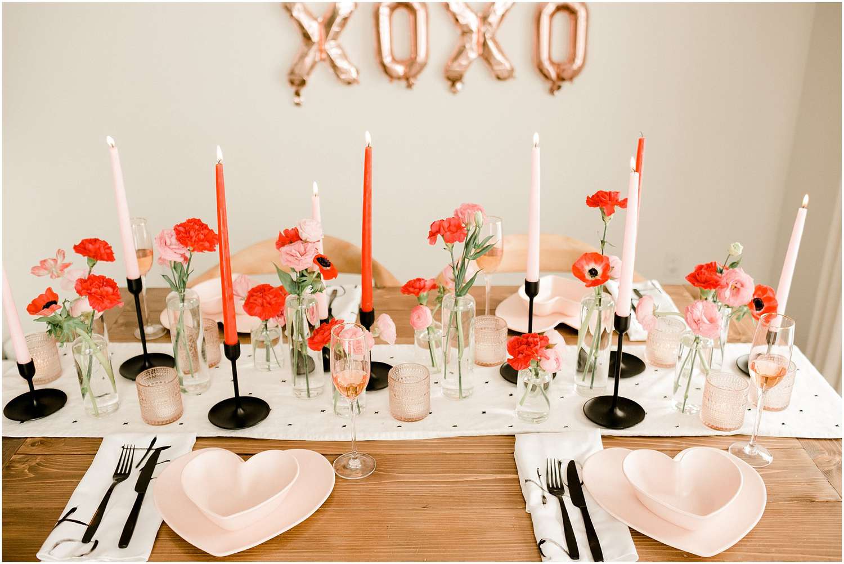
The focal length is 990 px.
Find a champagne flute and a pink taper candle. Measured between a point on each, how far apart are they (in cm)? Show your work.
Champagne flute: pixel (351, 388), depth ≈ 129.3 cm
Pink taper candle: pixel (629, 245), depth ≈ 129.8 cm
Gap in the image plane ≈ 40.9 cm
Depth gap = 129.8 − 129.3 = 0.5 cm
Distance = √(gap in the image plane² + depth gap²) = √(40.9² + 0.5²) = 40.9 cm
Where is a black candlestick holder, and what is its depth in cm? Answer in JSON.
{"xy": [613, 403], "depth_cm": 143.6}
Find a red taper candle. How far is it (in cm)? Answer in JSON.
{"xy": [225, 256], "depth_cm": 130.7}
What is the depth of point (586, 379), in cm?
149.9
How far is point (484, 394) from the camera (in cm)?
150.7
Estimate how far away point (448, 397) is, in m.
1.498
